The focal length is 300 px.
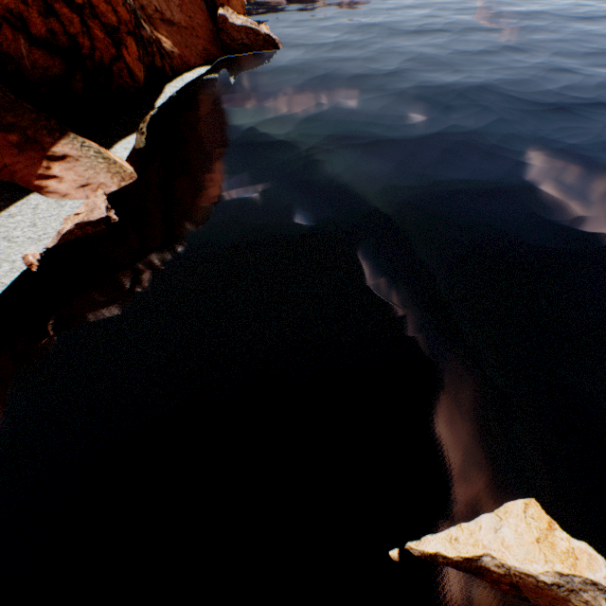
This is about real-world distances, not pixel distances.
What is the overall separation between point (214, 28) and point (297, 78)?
34.2 ft

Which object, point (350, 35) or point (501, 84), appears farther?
point (350, 35)

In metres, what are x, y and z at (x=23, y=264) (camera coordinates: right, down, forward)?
(-9.88, -1.35, 10.70)

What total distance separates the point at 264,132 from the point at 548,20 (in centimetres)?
3886

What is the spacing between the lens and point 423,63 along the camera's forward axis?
24109mm

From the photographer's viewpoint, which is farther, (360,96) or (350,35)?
(350,35)

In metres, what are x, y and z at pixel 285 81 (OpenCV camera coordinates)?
(-1.28, -16.10, 22.06)

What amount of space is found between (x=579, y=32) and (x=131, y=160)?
140ft

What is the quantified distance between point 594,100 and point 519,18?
2450 centimetres

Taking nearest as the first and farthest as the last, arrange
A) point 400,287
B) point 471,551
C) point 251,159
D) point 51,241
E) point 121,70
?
point 471,551, point 400,287, point 51,241, point 251,159, point 121,70

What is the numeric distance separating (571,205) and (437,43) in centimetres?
2528

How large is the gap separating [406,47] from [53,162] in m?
29.6

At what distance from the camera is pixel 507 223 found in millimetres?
11727

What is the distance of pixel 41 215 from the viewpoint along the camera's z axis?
12.0 metres

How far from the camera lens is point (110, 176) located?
45.0 feet

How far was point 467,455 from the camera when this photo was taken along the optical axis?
6738 millimetres

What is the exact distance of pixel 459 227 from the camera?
11625 mm

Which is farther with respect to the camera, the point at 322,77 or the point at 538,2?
the point at 538,2

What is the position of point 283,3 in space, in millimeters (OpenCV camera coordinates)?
(-2665, -41139, 41594)

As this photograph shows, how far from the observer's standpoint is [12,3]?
14.3 m

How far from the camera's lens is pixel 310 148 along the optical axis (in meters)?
15.8

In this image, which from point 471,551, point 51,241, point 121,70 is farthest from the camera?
point 121,70

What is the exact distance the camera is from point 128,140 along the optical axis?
1644 centimetres
